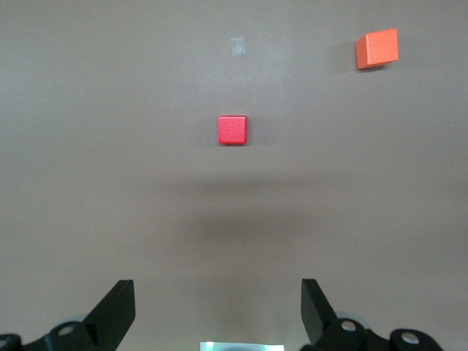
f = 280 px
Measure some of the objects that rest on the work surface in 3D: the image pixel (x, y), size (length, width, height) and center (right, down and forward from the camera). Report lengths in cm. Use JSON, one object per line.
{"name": "orange block", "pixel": [381, 47], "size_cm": [5.4, 5.1, 5.1], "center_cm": [23.7, -21.0, 47.6]}

